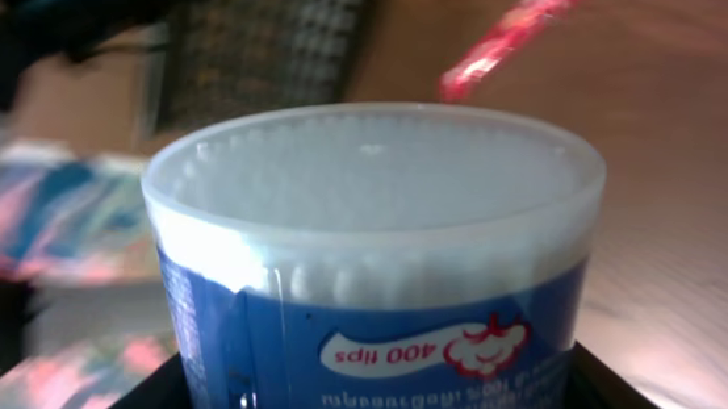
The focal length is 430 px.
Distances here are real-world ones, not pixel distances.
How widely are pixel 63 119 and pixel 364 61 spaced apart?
25.54 inches

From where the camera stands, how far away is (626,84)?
1.003 ft

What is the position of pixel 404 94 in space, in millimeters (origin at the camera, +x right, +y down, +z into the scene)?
(51, -140, 541)

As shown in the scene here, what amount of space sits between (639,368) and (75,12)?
0.489 metres

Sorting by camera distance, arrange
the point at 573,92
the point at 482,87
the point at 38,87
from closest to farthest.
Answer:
the point at 573,92 → the point at 482,87 → the point at 38,87

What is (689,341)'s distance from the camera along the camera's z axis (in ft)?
0.852

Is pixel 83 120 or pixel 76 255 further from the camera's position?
pixel 76 255

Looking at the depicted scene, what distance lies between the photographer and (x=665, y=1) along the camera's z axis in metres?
0.288

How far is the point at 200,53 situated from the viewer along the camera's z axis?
1.728ft

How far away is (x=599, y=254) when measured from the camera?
1.025ft

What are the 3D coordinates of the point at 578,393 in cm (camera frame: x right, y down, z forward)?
(3.3, 2.9, 6.5)

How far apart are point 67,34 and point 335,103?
15.00 inches

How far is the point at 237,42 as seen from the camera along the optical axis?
544 millimetres

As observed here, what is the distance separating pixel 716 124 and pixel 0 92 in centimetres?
49.4

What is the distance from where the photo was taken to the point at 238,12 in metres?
0.525

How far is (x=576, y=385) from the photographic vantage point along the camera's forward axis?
6.6 centimetres

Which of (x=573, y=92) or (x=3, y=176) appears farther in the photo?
(x=3, y=176)

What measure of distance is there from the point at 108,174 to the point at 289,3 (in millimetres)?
662

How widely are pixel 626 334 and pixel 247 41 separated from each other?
0.517 m

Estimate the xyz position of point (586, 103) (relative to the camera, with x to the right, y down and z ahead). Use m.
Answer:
(0.176, -0.080, 0.331)

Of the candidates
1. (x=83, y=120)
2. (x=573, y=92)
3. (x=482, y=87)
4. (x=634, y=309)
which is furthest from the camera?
(x=83, y=120)

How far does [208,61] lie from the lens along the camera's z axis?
0.537 meters

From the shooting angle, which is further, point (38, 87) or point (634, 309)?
point (38, 87)
